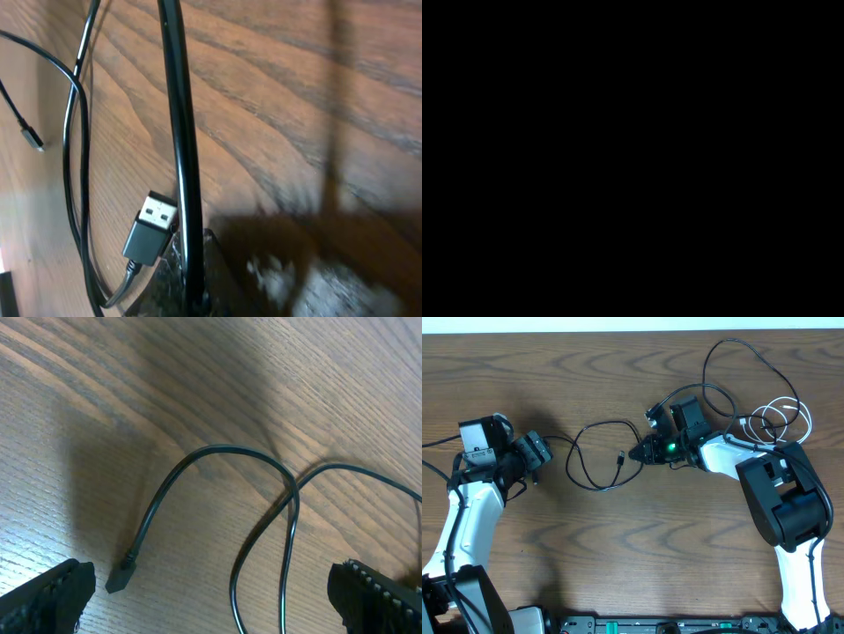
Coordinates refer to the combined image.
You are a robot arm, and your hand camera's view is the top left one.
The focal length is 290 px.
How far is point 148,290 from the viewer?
6.3 cm

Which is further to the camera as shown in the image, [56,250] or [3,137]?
[3,137]

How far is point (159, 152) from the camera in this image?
0.389 feet

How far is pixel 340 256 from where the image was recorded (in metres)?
0.066

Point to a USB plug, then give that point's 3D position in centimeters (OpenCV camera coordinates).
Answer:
[151, 226], at (-2.3, 2.6, 10.8)

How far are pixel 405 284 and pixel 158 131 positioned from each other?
0.092m

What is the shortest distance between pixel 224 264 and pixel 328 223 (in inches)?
1.14

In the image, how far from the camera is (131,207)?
0.137m

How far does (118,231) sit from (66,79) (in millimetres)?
132

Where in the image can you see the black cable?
(178,132)

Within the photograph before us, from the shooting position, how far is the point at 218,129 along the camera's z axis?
0.093 m

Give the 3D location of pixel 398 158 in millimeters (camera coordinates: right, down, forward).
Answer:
(37, 0, 58)

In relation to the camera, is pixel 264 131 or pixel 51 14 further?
pixel 51 14

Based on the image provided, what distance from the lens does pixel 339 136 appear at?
66 millimetres

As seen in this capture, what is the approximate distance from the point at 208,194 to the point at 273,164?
2.8 centimetres

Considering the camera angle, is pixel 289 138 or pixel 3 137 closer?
pixel 289 138

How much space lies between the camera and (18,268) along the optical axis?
390mm

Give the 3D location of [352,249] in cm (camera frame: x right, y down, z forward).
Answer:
(3.1, 2.0, 6.5)

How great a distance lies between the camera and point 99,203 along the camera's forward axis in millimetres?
166
